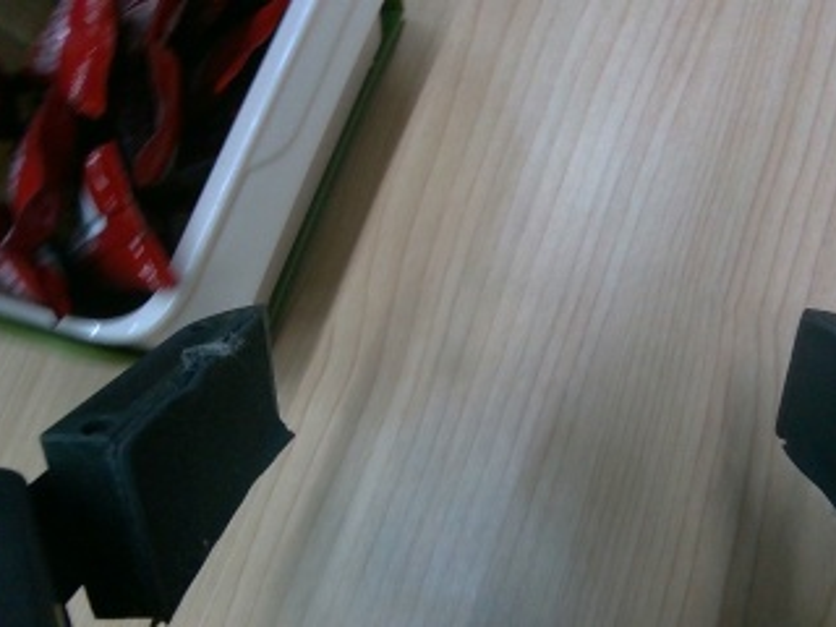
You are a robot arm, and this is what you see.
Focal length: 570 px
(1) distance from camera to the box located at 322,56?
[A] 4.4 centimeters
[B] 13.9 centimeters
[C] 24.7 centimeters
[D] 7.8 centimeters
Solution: B
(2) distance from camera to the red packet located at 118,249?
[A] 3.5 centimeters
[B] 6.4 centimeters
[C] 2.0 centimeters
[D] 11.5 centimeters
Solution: D
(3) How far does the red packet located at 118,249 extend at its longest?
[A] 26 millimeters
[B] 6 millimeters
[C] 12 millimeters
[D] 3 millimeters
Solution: A
